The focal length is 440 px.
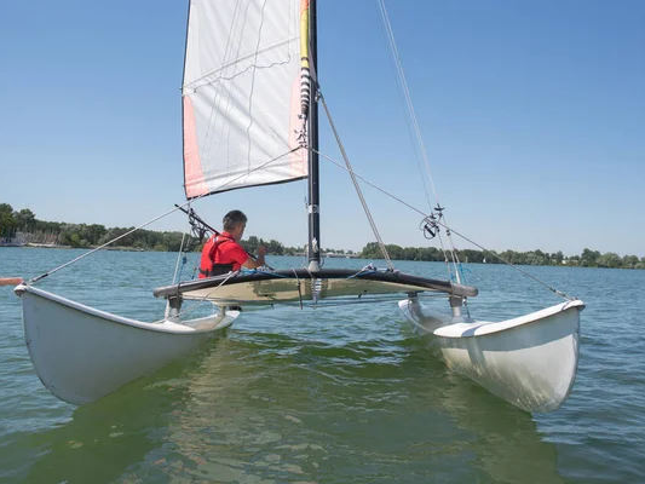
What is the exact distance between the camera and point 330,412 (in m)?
3.68

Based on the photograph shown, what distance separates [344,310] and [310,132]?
6397 mm

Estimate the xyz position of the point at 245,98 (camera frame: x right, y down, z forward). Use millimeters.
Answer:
(-1104, -2042, 6233)

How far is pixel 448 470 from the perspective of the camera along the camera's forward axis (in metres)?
2.75

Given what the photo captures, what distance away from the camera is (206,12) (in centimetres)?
685

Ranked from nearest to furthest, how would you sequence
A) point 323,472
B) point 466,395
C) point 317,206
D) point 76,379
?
point 323,472, point 76,379, point 466,395, point 317,206

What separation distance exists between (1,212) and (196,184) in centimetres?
8571

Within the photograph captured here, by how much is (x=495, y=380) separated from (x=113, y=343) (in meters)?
3.31

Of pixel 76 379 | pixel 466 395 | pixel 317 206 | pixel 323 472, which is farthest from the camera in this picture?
pixel 317 206

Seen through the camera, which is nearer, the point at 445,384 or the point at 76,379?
the point at 76,379

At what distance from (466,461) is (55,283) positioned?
1436 cm

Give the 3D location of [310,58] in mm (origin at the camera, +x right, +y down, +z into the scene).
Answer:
(-138, -2064, 4947)

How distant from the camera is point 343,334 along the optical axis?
746cm

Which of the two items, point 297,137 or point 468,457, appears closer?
point 468,457

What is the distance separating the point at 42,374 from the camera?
2984 mm

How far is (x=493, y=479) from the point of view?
2.65 m

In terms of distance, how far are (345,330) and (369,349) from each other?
1504 millimetres

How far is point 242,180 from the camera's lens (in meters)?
6.32

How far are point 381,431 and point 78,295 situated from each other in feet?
34.3

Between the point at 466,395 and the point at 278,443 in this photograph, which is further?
the point at 466,395

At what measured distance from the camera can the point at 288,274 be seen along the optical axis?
4.35 meters

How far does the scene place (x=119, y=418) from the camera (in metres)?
3.37

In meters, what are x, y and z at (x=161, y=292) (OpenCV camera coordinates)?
(-1.81, 0.57, 4.91)
